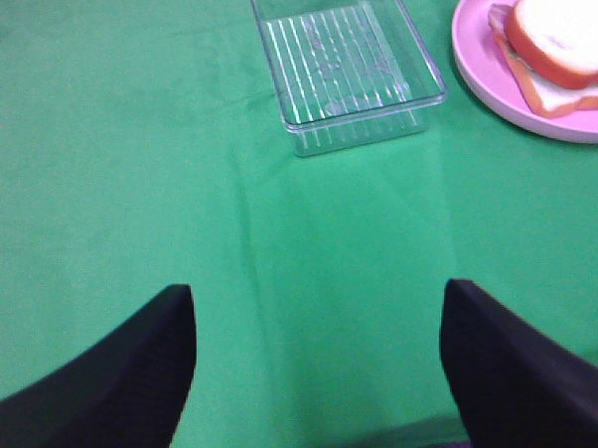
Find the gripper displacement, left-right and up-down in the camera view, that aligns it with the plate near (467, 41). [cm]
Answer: 14.9 cm to the right; 3.6 cm up
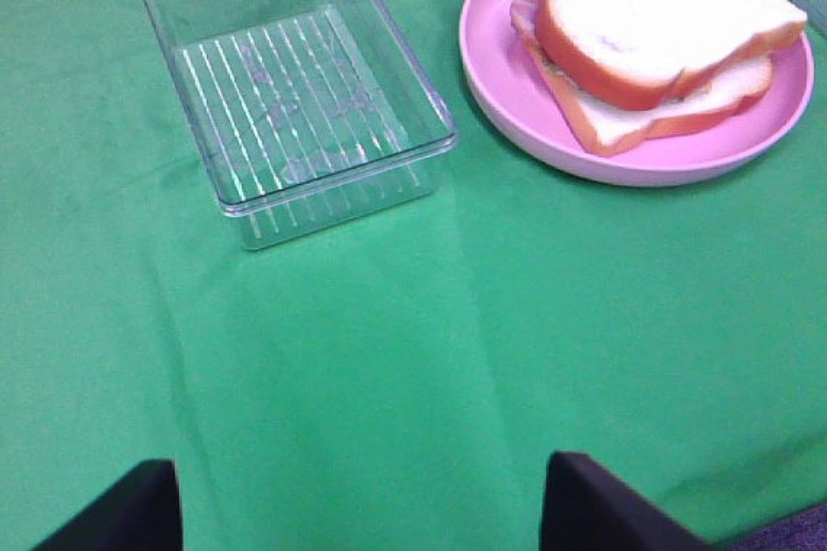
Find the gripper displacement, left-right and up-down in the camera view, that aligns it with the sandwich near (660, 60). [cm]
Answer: 17.5 cm to the right; 6.3 cm up
